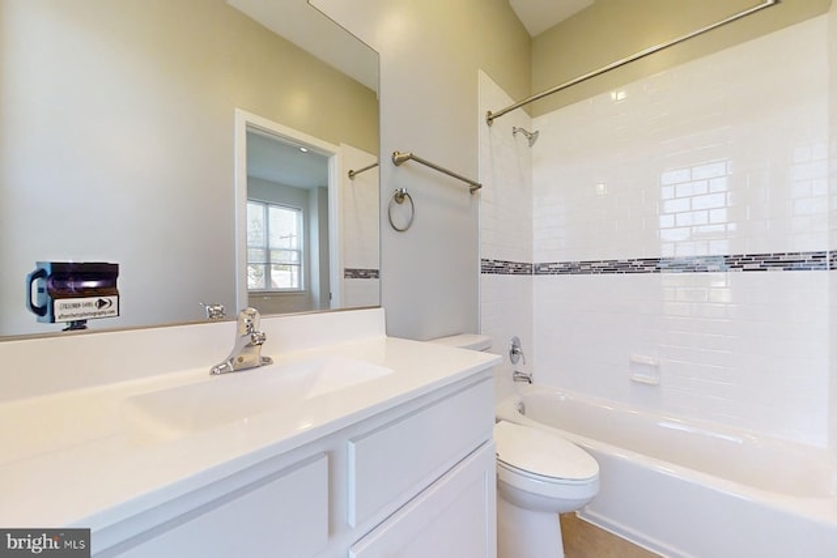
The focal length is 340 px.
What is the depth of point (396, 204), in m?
1.398
